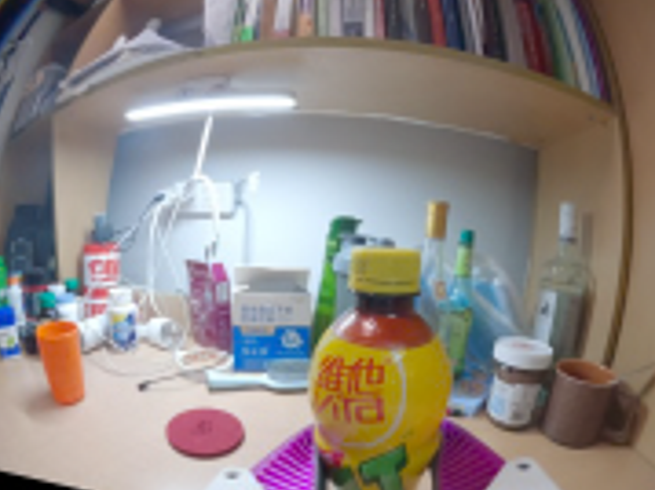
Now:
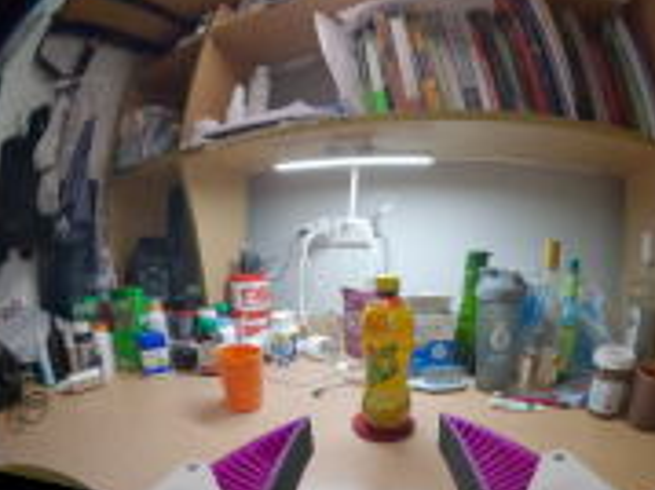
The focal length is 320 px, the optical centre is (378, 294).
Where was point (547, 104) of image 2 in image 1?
[446, 39]
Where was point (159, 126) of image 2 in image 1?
[51, 84]
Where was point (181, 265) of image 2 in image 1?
[45, 235]
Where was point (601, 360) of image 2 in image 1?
[505, 355]
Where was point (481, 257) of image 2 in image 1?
[347, 224]
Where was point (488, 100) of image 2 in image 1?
[372, 33]
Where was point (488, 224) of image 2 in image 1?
[367, 194]
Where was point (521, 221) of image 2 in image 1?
[407, 192]
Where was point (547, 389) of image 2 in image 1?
hidden
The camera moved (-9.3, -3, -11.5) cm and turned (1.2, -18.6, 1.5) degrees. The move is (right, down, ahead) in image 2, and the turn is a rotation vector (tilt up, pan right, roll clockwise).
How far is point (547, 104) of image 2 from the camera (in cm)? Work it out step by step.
Same point in image 1: (446, 39)
Lens distortion: too large to triangulate
Estimated depth ≈ 38.7 cm
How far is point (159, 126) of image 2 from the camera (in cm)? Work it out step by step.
Same point in image 1: (51, 84)
Lens distortion: too large to triangulate
Estimated depth ≈ 59.2 cm
